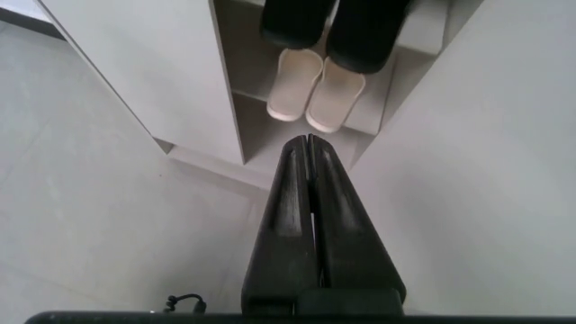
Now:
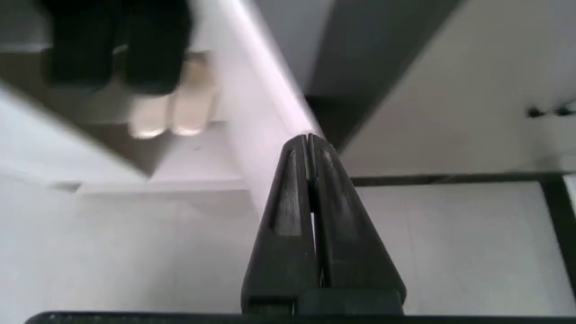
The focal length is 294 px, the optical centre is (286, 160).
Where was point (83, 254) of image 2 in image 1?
[154, 212]
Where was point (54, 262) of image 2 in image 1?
[128, 210]
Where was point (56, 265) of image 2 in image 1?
[128, 213]
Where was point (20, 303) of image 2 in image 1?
[88, 238]
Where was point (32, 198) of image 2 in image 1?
[129, 147]
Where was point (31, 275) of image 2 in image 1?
[105, 215]
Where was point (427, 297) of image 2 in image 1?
out of view
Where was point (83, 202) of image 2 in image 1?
[169, 164]
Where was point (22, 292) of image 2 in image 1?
[93, 227]
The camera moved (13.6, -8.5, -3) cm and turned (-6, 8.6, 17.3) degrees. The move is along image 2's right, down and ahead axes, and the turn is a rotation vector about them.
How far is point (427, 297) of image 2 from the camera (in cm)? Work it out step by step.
In image 1: out of view, so can't triangulate
Depth by eye ~ 90.2 cm
